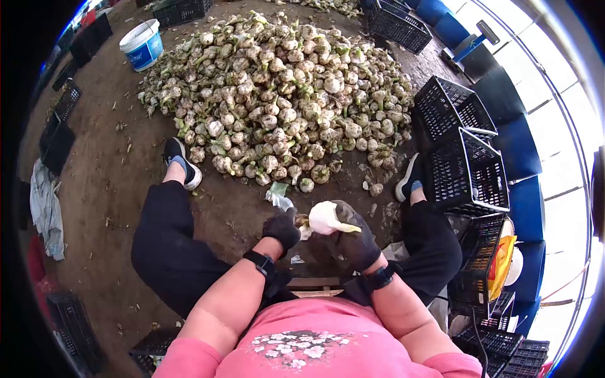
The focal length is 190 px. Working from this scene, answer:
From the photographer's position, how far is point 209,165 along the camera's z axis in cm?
62.7

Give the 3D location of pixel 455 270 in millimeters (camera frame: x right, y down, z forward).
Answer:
(389, 203, 389)

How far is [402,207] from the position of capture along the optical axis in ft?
2.47

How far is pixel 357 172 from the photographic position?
0.74 meters

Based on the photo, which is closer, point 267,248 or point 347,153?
point 267,248

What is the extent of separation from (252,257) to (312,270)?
0.36 meters

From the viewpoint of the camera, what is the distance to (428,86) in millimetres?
675

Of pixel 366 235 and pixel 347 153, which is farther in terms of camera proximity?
pixel 347 153

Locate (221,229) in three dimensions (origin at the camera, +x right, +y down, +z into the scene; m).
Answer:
(-0.301, 0.114, 0.592)

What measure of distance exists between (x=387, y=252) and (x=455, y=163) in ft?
1.44

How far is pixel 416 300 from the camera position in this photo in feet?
0.98

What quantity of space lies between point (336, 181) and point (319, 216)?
397mm

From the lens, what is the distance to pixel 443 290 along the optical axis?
563 mm

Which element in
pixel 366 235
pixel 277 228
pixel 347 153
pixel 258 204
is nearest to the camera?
pixel 366 235

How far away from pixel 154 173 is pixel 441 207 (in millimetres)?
1082

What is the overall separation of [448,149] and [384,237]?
456 millimetres

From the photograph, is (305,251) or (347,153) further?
(347,153)

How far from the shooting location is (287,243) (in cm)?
38.0

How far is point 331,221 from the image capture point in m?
0.32

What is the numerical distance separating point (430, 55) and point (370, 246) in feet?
5.82

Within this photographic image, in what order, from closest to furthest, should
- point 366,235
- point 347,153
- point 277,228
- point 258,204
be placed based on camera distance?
point 366,235 < point 277,228 < point 258,204 < point 347,153

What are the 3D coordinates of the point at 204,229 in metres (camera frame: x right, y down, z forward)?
(-0.363, 0.115, 0.578)

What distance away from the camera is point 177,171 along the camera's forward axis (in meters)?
0.50
